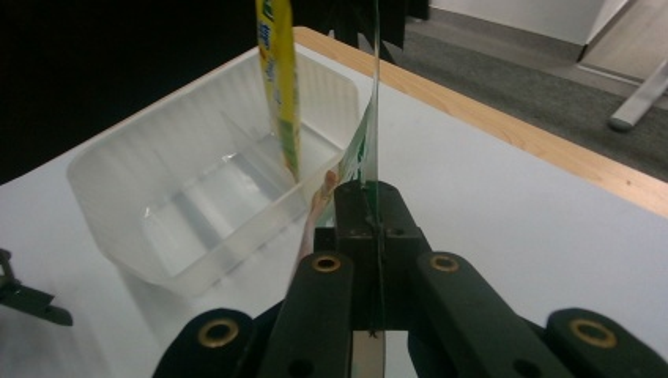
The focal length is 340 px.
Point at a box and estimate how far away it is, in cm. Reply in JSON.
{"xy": [188, 194], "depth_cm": 36.9}
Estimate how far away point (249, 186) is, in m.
0.366
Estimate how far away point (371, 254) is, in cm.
8.1
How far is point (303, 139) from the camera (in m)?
0.401
